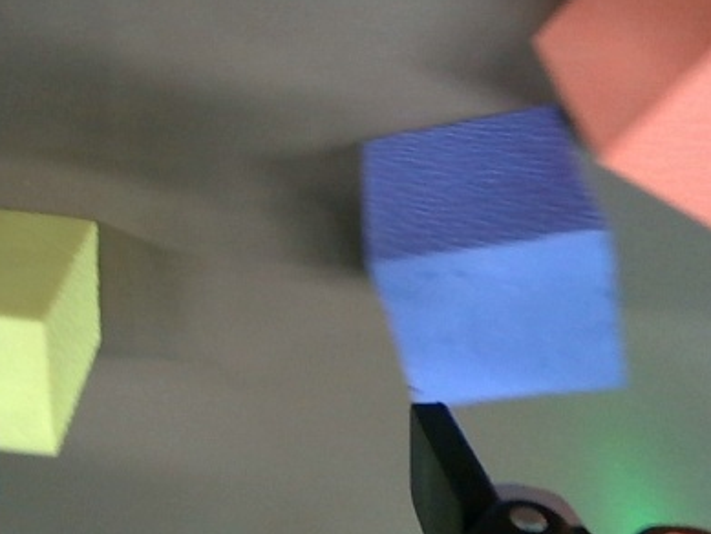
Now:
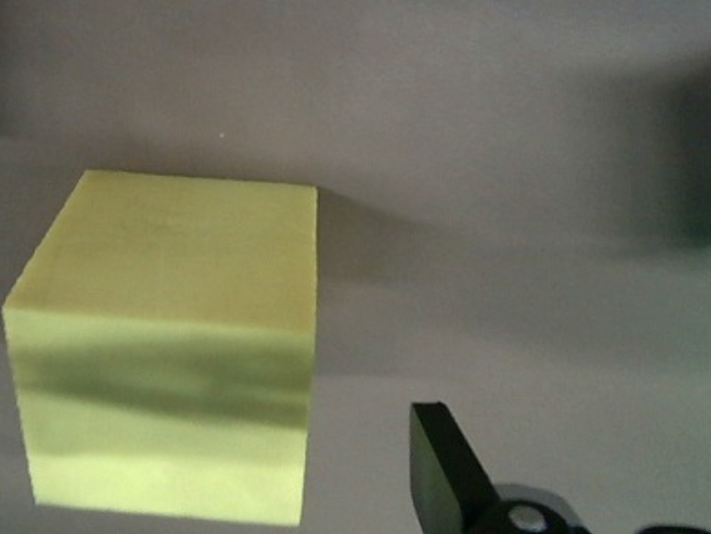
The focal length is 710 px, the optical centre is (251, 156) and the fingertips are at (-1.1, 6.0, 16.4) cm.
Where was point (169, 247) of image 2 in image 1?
out of view
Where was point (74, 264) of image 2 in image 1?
out of view
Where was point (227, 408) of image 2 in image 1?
[0, 371]
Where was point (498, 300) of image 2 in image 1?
[228, 306]
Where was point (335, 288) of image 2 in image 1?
[118, 294]
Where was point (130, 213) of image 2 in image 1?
out of view
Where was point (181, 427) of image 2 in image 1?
out of view
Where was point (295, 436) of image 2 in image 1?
[45, 392]
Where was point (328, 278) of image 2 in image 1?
[110, 287]
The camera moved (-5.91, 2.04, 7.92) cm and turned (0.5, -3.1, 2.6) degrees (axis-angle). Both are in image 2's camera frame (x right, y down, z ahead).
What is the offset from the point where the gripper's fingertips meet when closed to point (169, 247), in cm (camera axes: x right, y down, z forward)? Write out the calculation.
Same point in image 1: out of view, so can't triangulate
Estimated depth ≈ 16.0 cm
Right of the camera = (x - centre x) * depth / focal length = (169 - 251) * 16.0 / 710 = -1.8 cm
Down from the camera = (y - centre y) * depth / focal length = (247 - 156) * 16.0 / 710 = 2.1 cm
Offset = (right, down, depth) - fingertips = (-1.8, 2.1, 16.0) - (-1.1, 6.0, 16.4) = (-0.7, -3.9, -0.4) cm
If I closed now, would that point be between the fingertips? no
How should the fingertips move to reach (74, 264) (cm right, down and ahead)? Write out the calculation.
Same point in image 1: out of view, so can't triangulate
Estimated depth ≈ 15.3 cm
Right of the camera = (x - centre x) * depth / focal length = (74 - 251) * 15.3 / 710 = -3.8 cm
Down from the camera = (y - centre y) * depth / focal length = (264 - 156) * 15.3 / 710 = 2.3 cm
Offset = (right, down, depth) - fingertips = (-3.8, 2.3, 15.3) - (-1.1, 6.0, 16.4) = (-2.7, -3.7, -1.1) cm
If I closed now, would that point be between the fingertips? no
